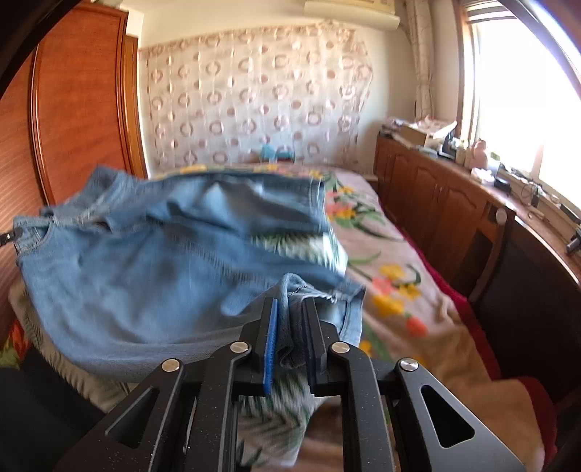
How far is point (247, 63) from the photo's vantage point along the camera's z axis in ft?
4.896

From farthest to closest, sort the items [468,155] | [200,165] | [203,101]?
[200,165]
[203,101]
[468,155]

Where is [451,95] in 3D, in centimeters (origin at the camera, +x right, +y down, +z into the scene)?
(128.3, -121.7, 112.3)

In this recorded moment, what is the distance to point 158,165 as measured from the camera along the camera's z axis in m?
2.047

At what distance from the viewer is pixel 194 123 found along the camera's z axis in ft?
5.959

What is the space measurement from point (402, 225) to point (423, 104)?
1086mm

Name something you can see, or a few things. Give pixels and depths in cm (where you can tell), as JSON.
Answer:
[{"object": "floral-print bedspread", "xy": [399, 283]}, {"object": "open cardboard box", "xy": [418, 133], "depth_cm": 133.9}]

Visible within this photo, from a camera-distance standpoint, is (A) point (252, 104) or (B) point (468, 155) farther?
(A) point (252, 104)

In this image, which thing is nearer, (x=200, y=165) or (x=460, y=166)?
(x=460, y=166)

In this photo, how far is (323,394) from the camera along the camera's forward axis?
6.6 centimetres

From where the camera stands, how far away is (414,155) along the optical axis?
1.351m

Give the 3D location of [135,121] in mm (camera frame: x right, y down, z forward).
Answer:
(-1507, -1279, 1629)

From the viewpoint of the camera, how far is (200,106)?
67.56 inches

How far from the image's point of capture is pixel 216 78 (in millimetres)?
1555

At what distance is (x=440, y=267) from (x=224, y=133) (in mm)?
2075

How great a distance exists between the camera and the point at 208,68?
4.876 ft

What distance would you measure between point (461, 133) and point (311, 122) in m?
1.305

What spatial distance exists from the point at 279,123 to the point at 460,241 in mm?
1753
